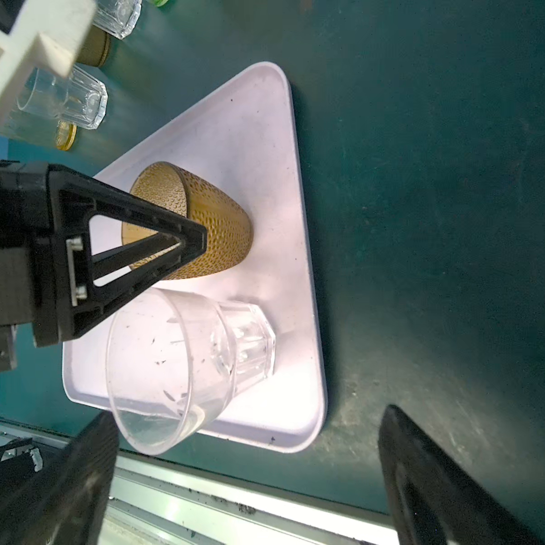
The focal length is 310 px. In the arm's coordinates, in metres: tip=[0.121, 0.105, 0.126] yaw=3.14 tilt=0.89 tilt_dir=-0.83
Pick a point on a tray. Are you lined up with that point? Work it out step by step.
Tray: pixel (274, 142)
Where the gripper would land, going straight down: (366, 362)
Offset right in the image ≈ -0.060 m
Offset up in the image ≈ 0.150 m
Image right, in the arm's axes = (cos(yaw), sin(yaw)) = (cos(3.14), sin(3.14)) = (-1.000, 0.002)
Image up, in the arm's axes = (-sin(yaw), cos(yaw)) = (-0.002, -1.000)
Move = offset right * image right + offset up * image up = -0.060 * (-1.000, 0.002) + 0.150 * (-0.002, -1.000) = (0.060, -0.150) m
Goal = tip + move = (0.121, 0.105) + (0.060, -0.150) = (0.181, -0.045) m
Distance to move = sqrt(0.060^2 + (-0.150)^2) = 0.162 m
Lined up (within 0.02 m)? 0.162 >= 0.02, so no
